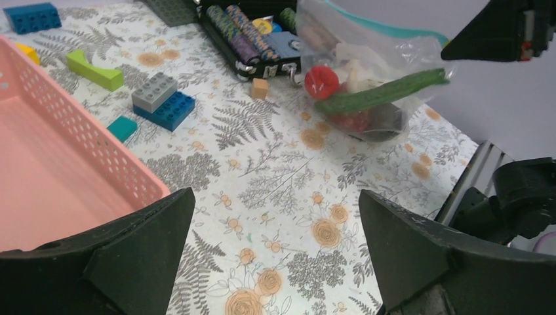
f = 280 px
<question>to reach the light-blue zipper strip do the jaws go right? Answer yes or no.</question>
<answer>Yes.</answer>
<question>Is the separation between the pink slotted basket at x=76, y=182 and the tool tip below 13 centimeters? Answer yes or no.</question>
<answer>No.</answer>
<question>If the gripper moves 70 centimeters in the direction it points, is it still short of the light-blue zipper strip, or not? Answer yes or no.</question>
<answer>No.</answer>
